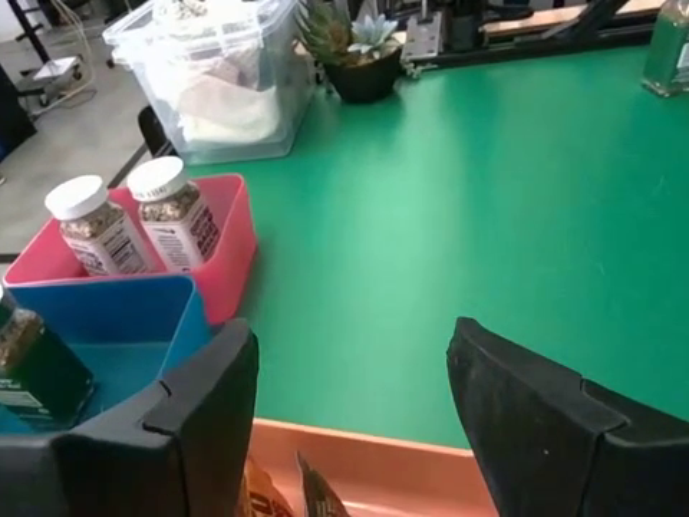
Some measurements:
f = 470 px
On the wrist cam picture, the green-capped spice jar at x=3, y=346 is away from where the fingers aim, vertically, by 0.094m down.
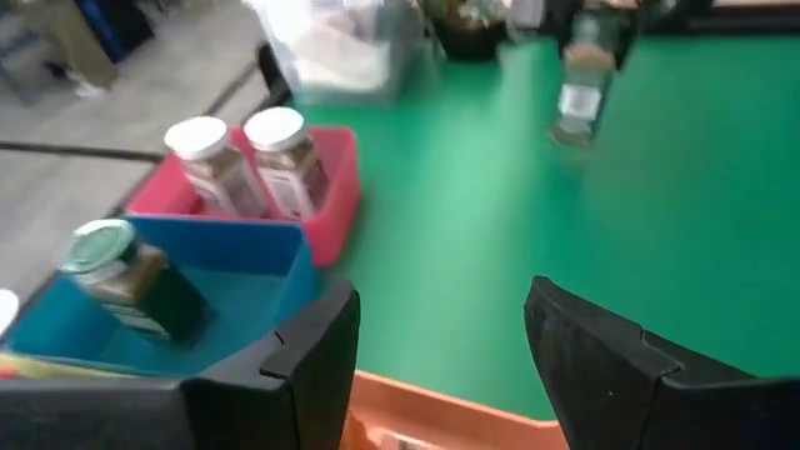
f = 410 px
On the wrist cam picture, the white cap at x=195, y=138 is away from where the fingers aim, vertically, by 0.011m up.
